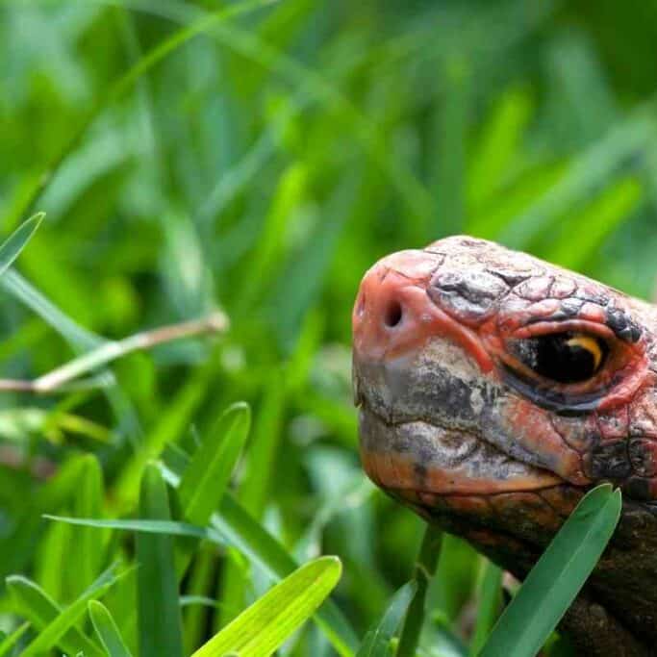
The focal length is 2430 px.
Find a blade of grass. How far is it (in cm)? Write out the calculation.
Position in the image: (147, 526)
Edges: (42, 517), (223, 536)
Apparent span = √((223 - 42)² + (536 - 517)²) = 182 px
Real span ≈ 2.0 cm
Distance from the camera = focal length × real span / apparent span = 2430 × 2.0 / 182 = 26.7 cm
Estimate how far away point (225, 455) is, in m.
0.28
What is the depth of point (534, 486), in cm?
25.5
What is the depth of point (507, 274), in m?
0.26
